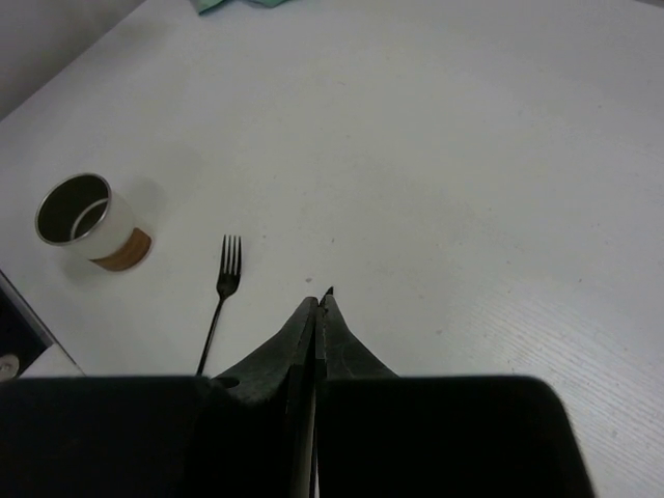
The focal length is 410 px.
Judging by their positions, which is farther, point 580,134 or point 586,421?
point 580,134

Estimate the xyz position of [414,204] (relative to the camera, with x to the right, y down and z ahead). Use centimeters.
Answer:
(7.9, -4.6, 40.3)

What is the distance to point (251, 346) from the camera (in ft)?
1.238

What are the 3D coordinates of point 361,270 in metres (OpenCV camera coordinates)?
(0.026, 0.017, 0.385)

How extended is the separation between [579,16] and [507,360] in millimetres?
409

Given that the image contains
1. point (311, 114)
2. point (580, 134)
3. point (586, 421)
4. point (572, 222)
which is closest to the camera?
point (586, 421)

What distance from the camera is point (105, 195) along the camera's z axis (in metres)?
0.401

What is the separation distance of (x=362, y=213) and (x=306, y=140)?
11.4 cm

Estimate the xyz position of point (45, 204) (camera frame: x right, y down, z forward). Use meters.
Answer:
(-0.274, -0.045, 0.385)

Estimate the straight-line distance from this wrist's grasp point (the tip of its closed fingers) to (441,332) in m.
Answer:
0.222

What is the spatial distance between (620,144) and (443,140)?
165mm

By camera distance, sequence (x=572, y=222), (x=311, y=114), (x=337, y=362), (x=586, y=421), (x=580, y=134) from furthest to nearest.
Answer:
1. (x=311, y=114)
2. (x=580, y=134)
3. (x=572, y=222)
4. (x=586, y=421)
5. (x=337, y=362)

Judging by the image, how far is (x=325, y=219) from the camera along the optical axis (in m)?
0.413

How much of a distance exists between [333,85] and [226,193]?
0.179 meters

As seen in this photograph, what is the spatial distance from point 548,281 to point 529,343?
59 millimetres

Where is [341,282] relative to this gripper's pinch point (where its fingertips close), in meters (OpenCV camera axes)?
(0.013, 0.010, 0.236)

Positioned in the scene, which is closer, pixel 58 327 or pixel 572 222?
pixel 572 222

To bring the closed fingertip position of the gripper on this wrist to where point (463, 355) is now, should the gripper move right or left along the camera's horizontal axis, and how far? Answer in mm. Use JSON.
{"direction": "right", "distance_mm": 110}

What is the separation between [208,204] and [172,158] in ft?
0.295

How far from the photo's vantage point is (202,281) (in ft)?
1.359

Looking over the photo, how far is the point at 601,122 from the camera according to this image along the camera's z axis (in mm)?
398

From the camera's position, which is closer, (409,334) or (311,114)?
(409,334)

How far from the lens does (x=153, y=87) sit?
0.549m

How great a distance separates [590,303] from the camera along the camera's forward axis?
1.098 ft

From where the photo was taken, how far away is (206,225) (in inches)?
17.35

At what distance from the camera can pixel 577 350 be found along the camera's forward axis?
0.320 meters

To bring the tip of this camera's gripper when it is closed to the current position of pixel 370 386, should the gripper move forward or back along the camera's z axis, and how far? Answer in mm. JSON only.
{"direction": "back", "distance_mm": 116}
